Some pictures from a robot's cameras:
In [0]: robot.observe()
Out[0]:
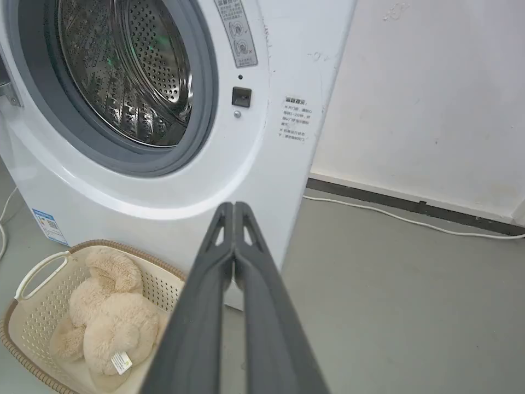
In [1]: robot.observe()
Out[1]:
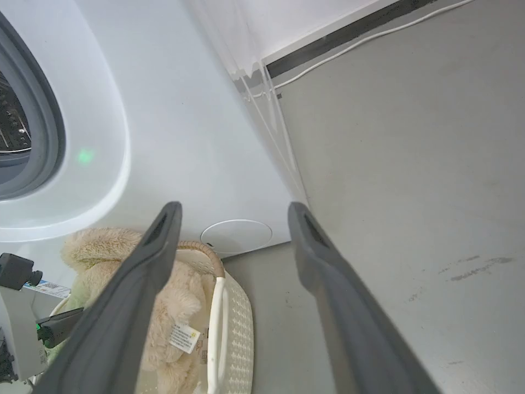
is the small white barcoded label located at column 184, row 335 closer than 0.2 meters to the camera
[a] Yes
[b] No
b
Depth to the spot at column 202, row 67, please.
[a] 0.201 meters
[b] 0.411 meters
a
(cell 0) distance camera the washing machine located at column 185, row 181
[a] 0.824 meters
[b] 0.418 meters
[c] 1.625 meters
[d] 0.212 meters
b
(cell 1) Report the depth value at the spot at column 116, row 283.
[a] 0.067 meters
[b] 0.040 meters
a
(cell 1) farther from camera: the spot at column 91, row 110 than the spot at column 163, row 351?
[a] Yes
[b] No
b
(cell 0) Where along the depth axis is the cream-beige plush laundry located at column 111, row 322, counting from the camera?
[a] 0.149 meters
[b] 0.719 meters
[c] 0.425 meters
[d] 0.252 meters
c
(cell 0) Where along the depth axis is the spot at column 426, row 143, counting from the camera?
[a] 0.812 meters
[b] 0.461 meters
a
